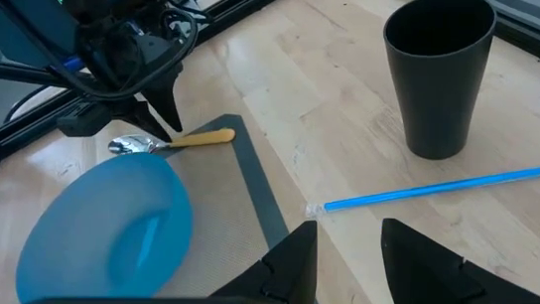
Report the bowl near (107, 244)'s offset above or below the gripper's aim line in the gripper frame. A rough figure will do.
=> 14 cm down
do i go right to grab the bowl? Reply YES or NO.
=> NO
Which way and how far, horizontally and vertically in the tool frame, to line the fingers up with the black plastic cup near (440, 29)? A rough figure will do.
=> 9 cm right, then 8 cm up
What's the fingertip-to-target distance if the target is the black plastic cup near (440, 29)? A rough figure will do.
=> 23 cm
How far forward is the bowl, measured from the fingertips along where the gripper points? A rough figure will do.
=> 21 cm
